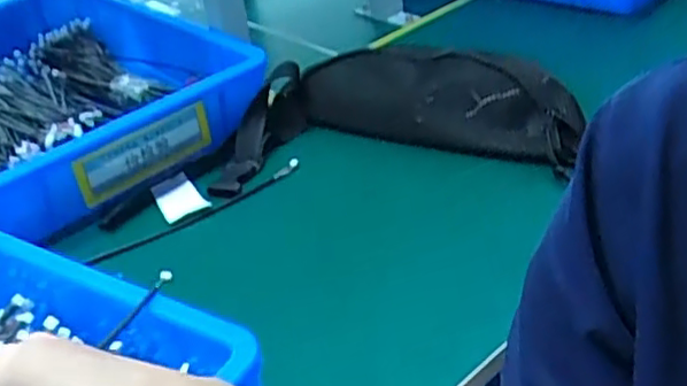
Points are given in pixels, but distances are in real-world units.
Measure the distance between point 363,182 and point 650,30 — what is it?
1.390ft

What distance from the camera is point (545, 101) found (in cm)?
62.6

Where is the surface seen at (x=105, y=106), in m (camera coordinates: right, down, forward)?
(-0.255, -0.093, 0.776)

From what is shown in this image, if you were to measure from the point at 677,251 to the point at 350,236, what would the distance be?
0.46 m

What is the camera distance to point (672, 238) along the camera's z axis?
0.27m

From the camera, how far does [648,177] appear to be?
0.28m

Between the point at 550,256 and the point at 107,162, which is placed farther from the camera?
the point at 107,162

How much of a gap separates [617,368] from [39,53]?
2.768 feet

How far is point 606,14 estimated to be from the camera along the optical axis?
848 mm

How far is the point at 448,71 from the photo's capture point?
2.150ft

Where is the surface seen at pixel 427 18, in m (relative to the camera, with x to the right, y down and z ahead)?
(0.104, -0.215, 0.900)

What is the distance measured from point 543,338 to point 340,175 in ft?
1.26

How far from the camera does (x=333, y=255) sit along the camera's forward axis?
0.72 m

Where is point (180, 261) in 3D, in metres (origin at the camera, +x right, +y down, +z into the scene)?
(-0.141, 0.059, 0.630)

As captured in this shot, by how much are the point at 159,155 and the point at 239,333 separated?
315 mm

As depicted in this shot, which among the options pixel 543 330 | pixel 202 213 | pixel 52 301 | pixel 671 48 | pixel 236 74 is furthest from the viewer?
pixel 671 48

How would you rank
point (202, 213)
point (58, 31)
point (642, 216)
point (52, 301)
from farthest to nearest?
point (58, 31), point (202, 213), point (52, 301), point (642, 216)

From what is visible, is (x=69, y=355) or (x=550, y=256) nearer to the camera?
(x=69, y=355)

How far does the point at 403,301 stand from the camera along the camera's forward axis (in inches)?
30.51

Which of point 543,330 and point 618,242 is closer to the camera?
point 618,242

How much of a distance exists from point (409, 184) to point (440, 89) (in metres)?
0.10

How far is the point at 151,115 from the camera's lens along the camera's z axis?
2.041 ft

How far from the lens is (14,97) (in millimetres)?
760
